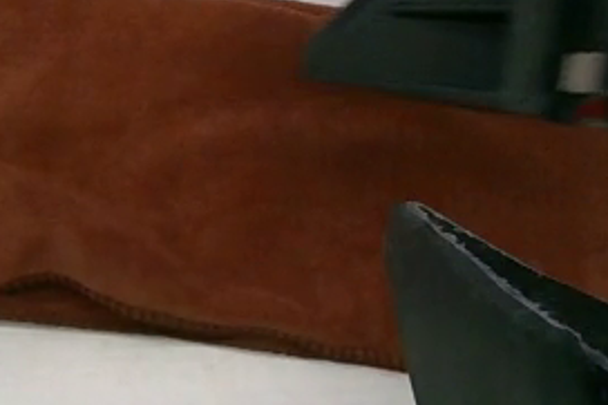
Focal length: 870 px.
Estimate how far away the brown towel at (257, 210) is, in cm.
37.1
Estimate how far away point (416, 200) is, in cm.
36.4
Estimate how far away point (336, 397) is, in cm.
33.9
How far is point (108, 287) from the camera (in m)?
0.338
